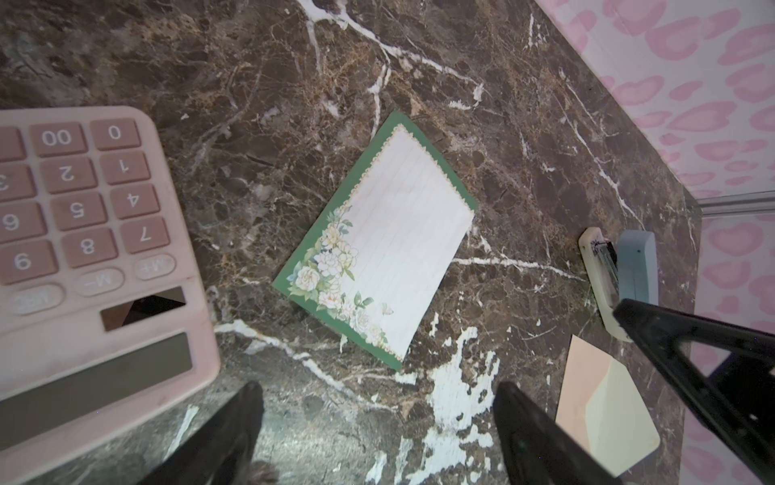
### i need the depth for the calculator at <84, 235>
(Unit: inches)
about 5.0 inches

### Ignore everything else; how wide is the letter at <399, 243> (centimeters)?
about 17.0 centimeters

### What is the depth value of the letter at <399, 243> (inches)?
about 9.1 inches

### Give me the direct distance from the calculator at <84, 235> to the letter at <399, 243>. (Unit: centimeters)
about 18.8 centimeters

